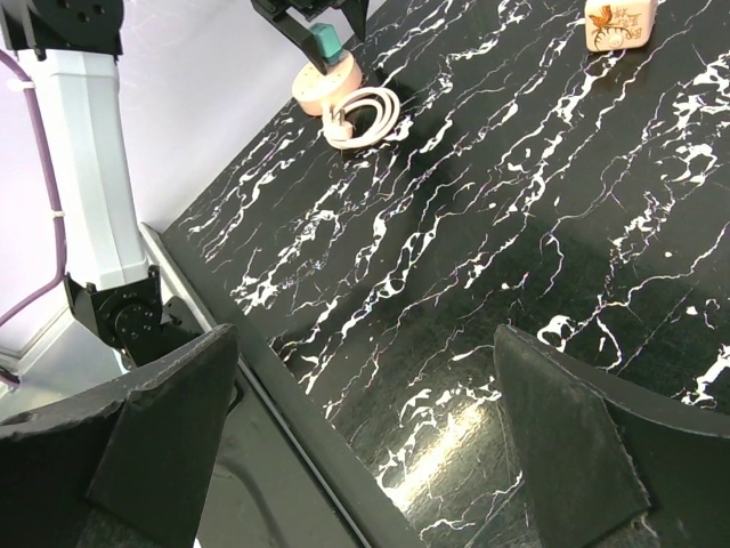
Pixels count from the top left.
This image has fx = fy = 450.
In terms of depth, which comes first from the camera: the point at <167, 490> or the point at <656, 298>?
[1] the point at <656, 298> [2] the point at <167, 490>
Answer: 2
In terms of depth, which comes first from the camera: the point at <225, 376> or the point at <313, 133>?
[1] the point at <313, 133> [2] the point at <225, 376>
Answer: 2
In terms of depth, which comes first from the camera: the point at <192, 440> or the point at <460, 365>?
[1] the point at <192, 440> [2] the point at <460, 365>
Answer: 1
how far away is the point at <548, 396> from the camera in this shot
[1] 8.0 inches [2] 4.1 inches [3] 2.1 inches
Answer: 2
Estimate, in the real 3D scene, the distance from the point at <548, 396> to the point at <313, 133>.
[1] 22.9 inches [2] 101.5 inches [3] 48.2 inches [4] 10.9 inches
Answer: 1
